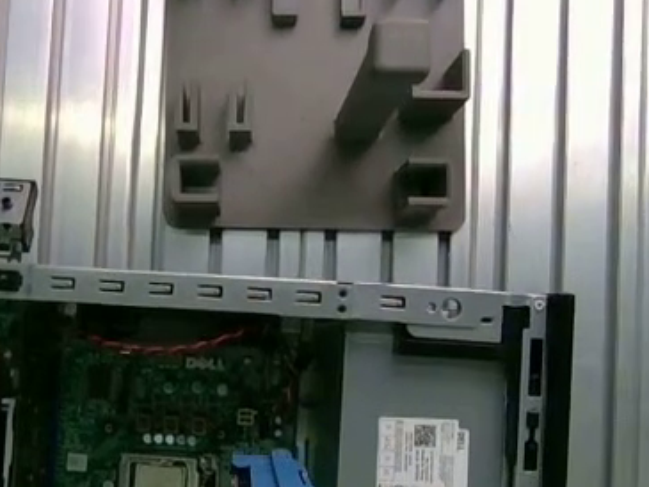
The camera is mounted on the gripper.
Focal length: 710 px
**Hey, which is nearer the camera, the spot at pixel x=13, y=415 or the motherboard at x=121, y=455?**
the spot at pixel x=13, y=415

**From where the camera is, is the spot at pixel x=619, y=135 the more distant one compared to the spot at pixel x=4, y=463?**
yes

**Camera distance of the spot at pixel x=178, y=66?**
49.1 cm

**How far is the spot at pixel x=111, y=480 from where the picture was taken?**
43.4 cm

